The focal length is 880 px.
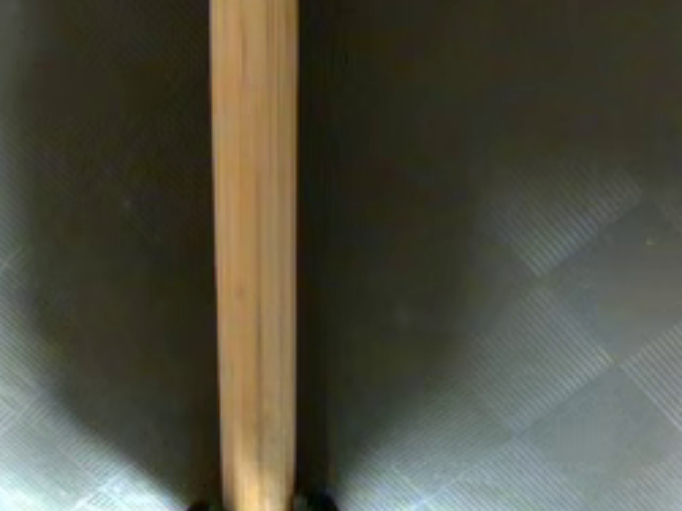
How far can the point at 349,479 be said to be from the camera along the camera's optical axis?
9.9 cm

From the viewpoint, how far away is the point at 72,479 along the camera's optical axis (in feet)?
0.320

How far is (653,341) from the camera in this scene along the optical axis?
94mm

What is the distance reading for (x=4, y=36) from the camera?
8.0 centimetres

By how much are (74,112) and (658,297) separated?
0.199ft

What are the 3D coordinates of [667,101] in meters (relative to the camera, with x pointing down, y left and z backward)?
(-0.014, -0.030, -0.086)

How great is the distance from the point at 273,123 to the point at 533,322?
3.4 cm

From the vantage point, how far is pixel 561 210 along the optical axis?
8.9 cm

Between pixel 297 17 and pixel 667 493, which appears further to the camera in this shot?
pixel 667 493

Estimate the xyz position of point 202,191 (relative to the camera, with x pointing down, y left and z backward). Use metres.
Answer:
(-0.006, 0.014, -0.086)

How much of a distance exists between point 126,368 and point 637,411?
0.178 feet

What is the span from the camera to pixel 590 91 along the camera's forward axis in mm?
85

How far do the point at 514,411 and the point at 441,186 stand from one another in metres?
0.027

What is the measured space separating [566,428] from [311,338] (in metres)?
0.029

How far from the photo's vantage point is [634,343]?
0.308ft

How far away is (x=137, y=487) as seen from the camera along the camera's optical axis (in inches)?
3.87

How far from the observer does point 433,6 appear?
0.081 metres

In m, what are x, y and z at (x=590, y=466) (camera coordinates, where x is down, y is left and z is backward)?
(0.023, -0.027, -0.099)

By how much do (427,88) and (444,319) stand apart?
0.078 ft
